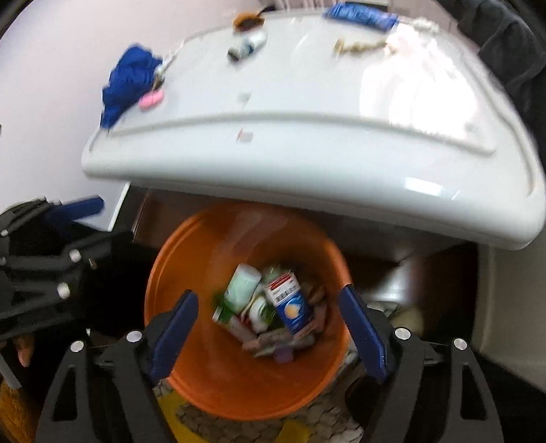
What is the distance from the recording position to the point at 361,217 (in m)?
0.14

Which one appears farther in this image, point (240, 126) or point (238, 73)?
point (238, 73)

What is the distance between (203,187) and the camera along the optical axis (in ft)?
0.56

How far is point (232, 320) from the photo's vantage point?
359mm

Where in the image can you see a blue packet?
(360, 15)

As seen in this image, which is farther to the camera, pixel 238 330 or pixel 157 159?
pixel 238 330

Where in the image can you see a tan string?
(356,47)

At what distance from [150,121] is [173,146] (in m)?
0.09

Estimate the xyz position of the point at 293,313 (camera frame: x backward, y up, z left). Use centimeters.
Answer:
(-33.8, -15.0, -3.5)

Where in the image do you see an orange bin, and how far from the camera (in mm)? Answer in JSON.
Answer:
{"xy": [203, 365], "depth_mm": 246}

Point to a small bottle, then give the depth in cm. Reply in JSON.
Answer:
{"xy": [248, 47], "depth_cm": 24.8}

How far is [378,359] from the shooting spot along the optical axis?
2.45 inches

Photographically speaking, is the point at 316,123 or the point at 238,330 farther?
the point at 238,330

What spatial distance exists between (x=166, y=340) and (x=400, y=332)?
9.3 centimetres

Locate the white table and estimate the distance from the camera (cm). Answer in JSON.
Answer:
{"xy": [303, 164], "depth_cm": 14.1}

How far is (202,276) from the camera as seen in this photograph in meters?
0.32

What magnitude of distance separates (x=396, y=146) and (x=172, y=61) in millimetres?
433

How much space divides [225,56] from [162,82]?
0.11m

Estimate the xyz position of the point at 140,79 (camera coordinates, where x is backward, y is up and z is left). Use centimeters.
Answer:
(-24.4, 22.5, 20.2)

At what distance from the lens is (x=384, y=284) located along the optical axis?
0.39 meters

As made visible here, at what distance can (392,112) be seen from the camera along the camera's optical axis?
0.483 ft

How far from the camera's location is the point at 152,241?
61.1cm
